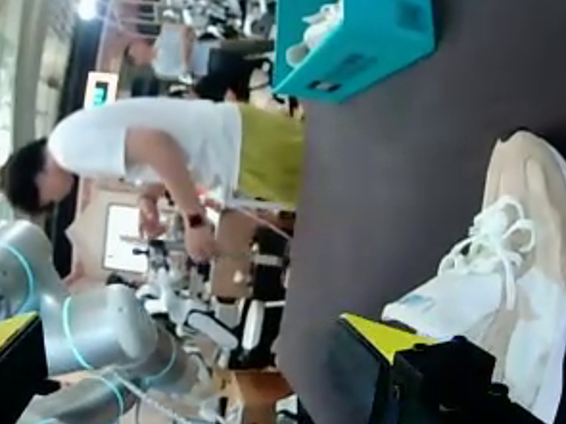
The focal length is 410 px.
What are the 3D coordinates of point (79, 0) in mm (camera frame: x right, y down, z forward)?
(-3119, -3388, 5219)

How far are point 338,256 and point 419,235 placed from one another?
0.270 meters

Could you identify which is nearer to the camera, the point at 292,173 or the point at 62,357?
the point at 62,357

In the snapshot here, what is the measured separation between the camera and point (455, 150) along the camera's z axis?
1.496ft

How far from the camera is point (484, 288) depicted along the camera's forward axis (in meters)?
0.255

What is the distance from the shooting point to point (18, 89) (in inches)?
194.70

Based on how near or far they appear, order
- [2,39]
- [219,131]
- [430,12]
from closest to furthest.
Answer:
[430,12] → [219,131] → [2,39]

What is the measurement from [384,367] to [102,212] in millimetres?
6875

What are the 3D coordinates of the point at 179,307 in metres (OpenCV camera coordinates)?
(-0.841, 0.816, 3.257)

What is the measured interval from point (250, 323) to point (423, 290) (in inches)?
122.05

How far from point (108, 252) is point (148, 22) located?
12.799 ft

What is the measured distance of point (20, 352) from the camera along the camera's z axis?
0.281 ft

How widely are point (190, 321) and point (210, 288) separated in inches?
25.89

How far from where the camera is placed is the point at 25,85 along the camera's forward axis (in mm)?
5028

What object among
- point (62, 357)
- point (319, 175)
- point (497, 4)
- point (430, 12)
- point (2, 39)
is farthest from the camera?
point (2, 39)

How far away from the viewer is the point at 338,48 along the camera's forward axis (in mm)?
527

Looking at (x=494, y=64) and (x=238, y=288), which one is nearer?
(x=494, y=64)

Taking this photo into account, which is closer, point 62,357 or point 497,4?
point 497,4

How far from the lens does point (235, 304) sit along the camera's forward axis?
3568 millimetres

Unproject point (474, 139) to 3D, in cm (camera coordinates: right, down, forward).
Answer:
(22.3, -7.6, 42.2)

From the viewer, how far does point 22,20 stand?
457.4 cm

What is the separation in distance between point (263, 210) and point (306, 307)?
2003 millimetres

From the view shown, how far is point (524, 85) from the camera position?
340mm
